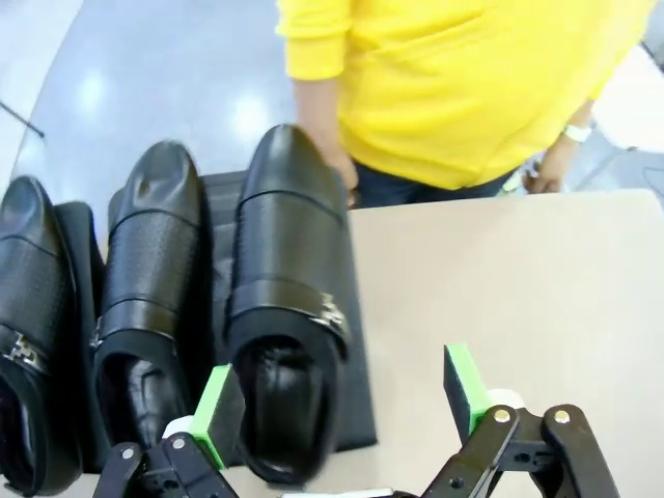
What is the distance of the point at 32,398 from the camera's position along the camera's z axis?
0.192 metres

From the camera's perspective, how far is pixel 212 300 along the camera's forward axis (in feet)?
0.966

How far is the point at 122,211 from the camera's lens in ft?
0.833

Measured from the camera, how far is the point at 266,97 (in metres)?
1.546

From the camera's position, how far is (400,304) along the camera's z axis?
41.4cm

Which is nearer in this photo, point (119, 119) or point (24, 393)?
point (24, 393)

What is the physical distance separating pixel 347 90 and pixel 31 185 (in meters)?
0.360

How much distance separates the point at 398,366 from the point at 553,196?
35.5 centimetres

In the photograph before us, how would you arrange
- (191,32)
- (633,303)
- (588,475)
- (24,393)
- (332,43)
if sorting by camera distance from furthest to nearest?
1. (191,32)
2. (633,303)
3. (332,43)
4. (24,393)
5. (588,475)

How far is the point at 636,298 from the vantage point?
459 mm

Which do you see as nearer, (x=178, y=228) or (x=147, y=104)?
(x=178, y=228)

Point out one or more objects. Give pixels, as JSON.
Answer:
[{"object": "stand", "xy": [358, 343]}]

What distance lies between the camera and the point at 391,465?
1.141 ft

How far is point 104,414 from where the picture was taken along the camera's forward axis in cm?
20.8

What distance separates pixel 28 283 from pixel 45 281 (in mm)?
15

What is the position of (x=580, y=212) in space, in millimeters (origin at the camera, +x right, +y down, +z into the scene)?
(386, -67, 500)

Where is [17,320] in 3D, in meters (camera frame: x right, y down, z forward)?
(-0.234, 0.048, 0.204)

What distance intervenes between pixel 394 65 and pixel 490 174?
0.248m
